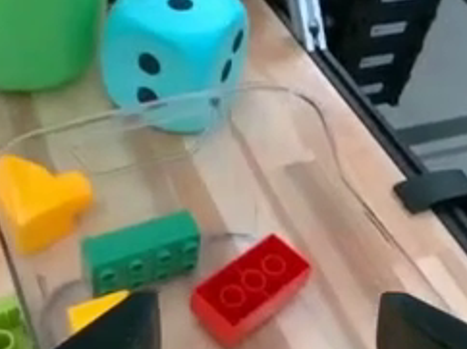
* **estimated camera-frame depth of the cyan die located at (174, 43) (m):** 0.395
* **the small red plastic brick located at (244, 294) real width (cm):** 3.7
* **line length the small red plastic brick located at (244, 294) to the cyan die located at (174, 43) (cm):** 16.7
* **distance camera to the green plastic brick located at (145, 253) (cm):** 33.6
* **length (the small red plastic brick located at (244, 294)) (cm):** 6.7
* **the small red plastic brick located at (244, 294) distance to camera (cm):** 33.6
